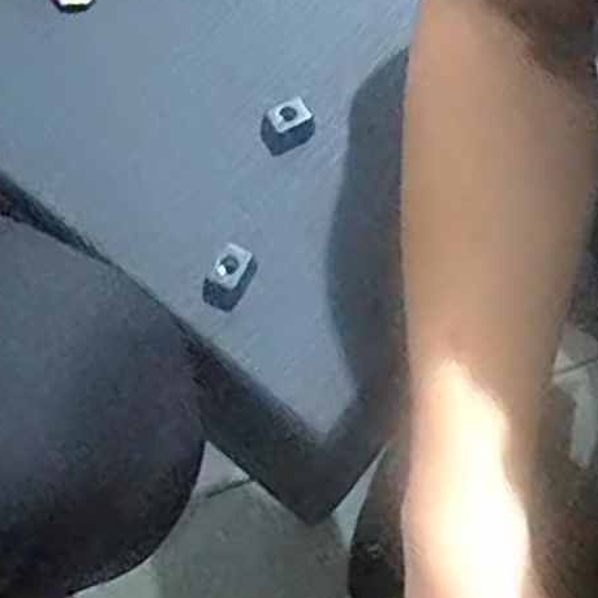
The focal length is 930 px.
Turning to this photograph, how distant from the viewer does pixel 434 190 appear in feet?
1.251

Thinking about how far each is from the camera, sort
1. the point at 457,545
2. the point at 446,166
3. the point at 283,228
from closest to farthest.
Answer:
1. the point at 457,545
2. the point at 446,166
3. the point at 283,228

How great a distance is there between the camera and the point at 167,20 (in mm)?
471

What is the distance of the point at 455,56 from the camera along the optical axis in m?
0.382

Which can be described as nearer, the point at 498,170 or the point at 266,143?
the point at 498,170

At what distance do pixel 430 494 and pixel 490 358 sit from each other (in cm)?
5.5

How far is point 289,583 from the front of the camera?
2.426 ft

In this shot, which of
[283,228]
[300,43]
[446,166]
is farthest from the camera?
[300,43]

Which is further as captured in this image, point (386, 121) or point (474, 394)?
point (386, 121)

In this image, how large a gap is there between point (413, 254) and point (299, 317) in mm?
60

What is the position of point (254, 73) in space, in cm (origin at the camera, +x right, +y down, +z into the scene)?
(-2.2, -11.4, 46.3)

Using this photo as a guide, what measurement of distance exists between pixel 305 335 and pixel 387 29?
0.172m

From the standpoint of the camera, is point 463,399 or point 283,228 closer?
point 463,399

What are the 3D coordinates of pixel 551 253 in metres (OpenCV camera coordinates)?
(0.103, -0.019, 0.374)

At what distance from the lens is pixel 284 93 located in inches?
17.93

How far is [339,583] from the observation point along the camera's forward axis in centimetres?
74.2

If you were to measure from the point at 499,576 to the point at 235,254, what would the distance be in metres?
0.171

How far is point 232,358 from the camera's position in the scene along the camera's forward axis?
40.4 centimetres

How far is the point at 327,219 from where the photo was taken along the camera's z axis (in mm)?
425

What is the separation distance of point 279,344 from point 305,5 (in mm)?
187

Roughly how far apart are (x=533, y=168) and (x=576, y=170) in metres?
0.018

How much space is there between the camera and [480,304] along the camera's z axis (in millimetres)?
359

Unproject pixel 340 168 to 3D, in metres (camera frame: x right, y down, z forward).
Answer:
(0.020, -0.062, 0.434)
